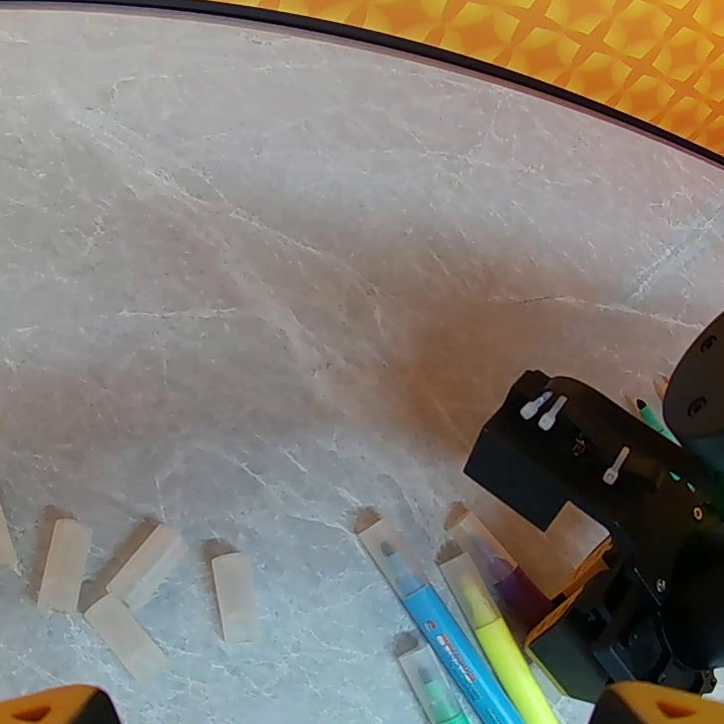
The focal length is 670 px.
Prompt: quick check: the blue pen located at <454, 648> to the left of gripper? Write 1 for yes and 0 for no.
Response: 0

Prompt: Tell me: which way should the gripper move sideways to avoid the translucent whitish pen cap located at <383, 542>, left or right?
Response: Left

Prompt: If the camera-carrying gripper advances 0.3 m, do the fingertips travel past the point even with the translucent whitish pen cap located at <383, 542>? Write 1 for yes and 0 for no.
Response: 1

